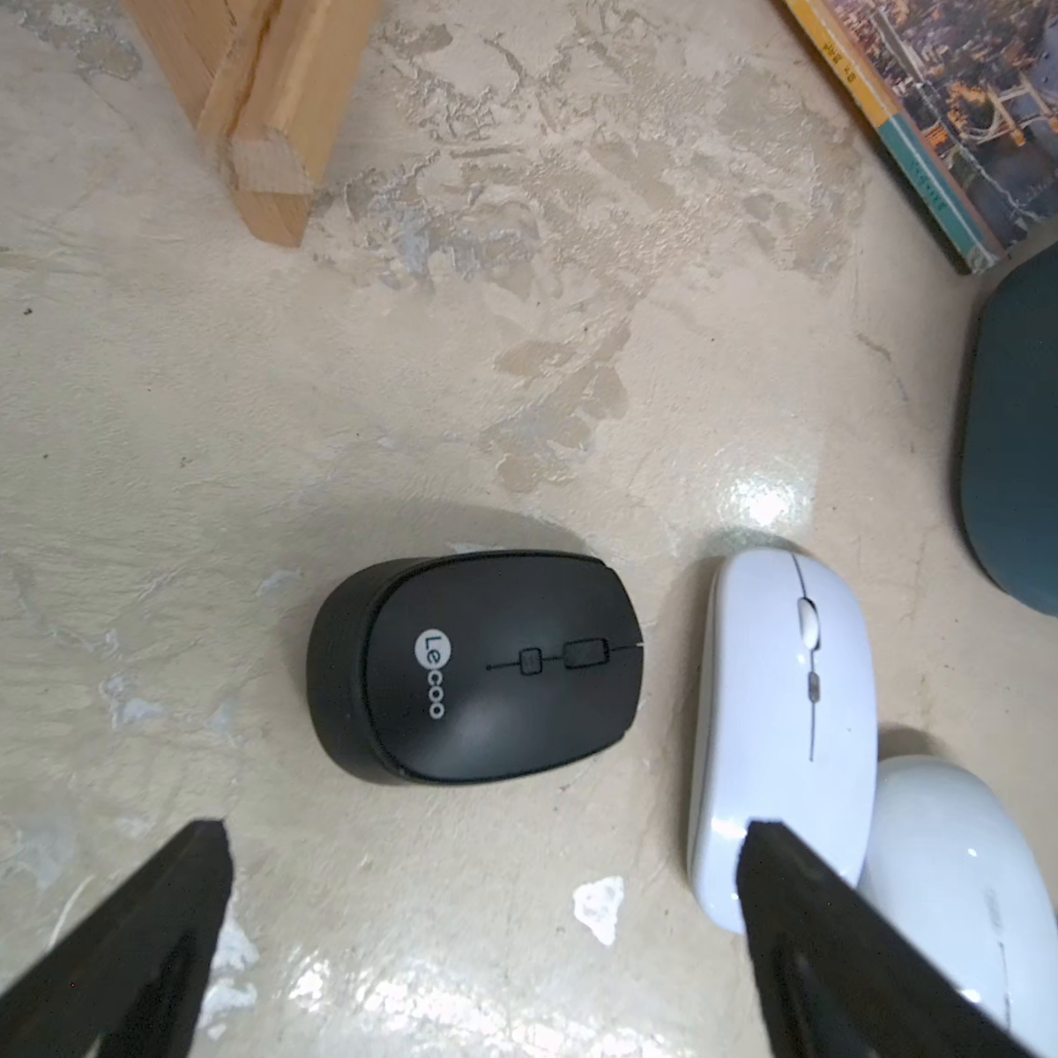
Comparing the slim white mouse seen at (x=786, y=729) and the black mouse seen at (x=475, y=659), the more distant object is the slim white mouse.
The span of the black mouse seen at (x=475, y=659) along its longest direction is 93 mm.
